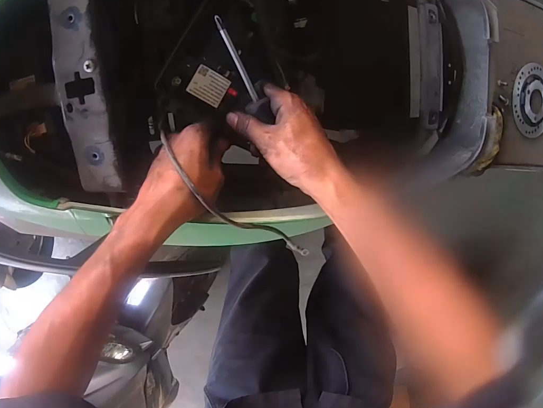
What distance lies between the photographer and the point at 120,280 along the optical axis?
237 millimetres

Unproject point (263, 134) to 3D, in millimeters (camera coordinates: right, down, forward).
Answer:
(-6, -65, 301)

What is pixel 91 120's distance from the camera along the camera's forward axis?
0.257 metres

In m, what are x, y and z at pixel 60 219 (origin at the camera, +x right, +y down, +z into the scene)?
(-0.240, 0.017, 0.315)

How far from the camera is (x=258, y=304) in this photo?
21.92 inches

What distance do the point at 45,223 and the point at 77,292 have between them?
0.525ft

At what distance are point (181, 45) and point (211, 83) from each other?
56 millimetres

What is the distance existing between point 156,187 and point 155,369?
0.766m

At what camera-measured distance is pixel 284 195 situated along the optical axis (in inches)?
18.22

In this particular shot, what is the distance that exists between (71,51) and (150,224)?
6.89 inches

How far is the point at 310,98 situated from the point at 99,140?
0.370 metres

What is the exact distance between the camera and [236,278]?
65.1 cm

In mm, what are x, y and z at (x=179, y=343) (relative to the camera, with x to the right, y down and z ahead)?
(-499, 800, 1671)

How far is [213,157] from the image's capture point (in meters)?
0.306

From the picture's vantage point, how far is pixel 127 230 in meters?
0.248

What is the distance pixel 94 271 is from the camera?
0.229 m

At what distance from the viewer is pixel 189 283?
118.8 cm
